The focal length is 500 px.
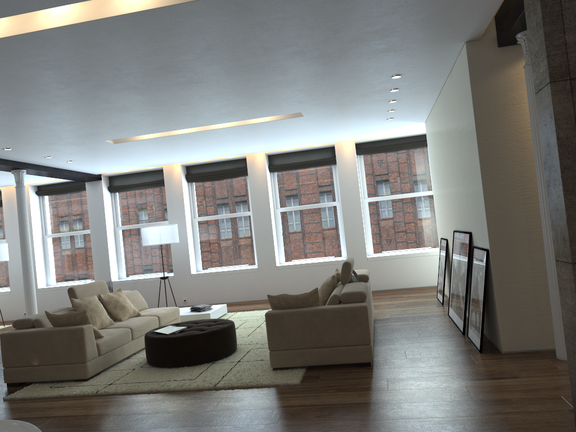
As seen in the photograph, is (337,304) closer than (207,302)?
Yes

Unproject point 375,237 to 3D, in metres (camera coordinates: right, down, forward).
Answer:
(1.79, 0.44, 10.19)

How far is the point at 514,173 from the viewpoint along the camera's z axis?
186 inches

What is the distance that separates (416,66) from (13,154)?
617cm

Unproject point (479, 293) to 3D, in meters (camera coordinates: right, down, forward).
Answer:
(1.92, 0.78, 5.00)

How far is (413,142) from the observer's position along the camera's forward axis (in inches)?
394

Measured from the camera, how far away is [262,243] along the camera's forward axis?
10.3m

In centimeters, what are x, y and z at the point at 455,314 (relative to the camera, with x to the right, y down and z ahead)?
(207, 121, 614)

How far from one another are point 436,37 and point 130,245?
27.7 ft

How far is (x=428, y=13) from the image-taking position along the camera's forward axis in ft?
13.2

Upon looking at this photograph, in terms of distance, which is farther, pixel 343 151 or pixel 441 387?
pixel 343 151

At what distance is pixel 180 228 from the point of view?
34.7 feet

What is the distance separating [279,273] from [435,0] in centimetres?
709

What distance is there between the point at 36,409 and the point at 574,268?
4.48 m

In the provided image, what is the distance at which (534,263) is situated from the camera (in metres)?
4.68

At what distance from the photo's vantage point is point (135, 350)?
6.27 meters

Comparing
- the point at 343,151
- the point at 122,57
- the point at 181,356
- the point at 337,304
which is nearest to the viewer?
the point at 122,57

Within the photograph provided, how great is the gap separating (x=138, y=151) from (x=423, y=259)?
567 centimetres

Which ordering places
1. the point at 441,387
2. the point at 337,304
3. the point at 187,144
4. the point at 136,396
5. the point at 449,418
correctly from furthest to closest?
the point at 187,144
the point at 337,304
the point at 136,396
the point at 441,387
the point at 449,418

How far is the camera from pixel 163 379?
4.99m

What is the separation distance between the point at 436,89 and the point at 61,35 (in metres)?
4.57

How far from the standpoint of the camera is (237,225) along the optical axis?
35.1 ft

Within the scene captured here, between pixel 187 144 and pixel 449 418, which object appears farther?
pixel 187 144
